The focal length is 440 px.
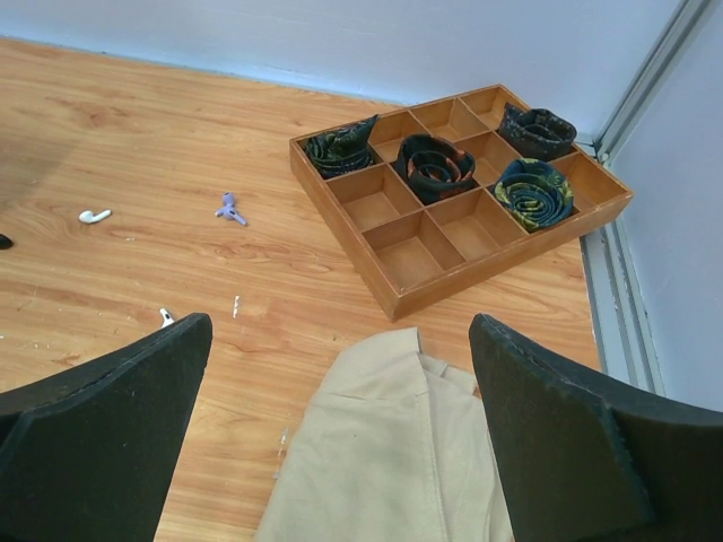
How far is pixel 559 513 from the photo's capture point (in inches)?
3.41

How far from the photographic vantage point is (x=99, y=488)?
8.7 cm

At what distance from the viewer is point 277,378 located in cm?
41.0

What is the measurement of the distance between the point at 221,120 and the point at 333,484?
519 mm

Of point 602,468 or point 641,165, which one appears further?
point 641,165

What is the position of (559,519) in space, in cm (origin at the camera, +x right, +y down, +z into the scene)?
(4.0, 5.0, 8.7)

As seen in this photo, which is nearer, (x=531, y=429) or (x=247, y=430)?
(x=531, y=429)

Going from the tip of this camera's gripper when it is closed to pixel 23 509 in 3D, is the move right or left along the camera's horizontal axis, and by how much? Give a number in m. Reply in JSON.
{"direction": "left", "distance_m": 0.046}

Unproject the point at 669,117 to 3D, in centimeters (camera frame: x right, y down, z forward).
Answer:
(40.6, -19.6, 56.7)

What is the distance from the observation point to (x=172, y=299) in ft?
1.483

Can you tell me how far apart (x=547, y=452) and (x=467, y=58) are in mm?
672

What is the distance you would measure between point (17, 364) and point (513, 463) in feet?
1.499

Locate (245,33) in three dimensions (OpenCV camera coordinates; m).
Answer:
(-0.176, -0.367, 0.681)

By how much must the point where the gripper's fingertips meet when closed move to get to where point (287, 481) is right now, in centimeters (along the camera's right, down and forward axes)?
(-4.8, 14.5, 18.8)

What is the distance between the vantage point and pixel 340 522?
319 mm

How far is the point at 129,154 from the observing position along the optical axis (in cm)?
58.0

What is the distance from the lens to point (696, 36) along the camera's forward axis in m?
0.541

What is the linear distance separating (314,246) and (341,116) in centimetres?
25.8

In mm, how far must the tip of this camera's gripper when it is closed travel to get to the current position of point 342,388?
227

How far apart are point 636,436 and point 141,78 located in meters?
0.800

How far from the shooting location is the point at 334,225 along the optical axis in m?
0.505

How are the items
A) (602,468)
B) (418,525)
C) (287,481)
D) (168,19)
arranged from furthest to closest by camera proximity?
(168,19), (287,481), (418,525), (602,468)

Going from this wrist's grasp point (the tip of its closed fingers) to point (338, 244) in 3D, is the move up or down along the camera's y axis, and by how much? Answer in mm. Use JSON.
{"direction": "up", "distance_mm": 47}

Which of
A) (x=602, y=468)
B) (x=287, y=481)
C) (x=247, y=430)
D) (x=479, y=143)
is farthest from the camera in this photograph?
(x=479, y=143)

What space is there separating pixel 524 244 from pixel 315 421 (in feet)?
0.944

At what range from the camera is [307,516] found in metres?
0.321

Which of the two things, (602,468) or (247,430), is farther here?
(247,430)
